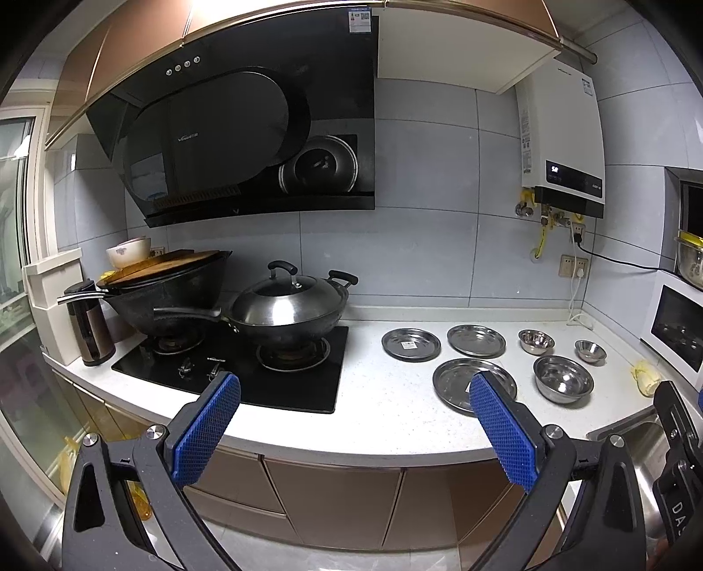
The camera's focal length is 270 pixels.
how much farther the plates near (411, 344) is than the covered black wok near (167, 290) ... 22.7 centimeters.
larger camera distance the spot at pixel (414, 144) or the lidded wok near (286, 308) ... The spot at pixel (414, 144).
estimated depth of the spot at pixel (439, 471) ... 42.8 centimeters.
depth at the spot at pixel (164, 313) ... 47.4 centimeters.
the spot at pixel (390, 119) distance to camera ... 70.0 centimeters.
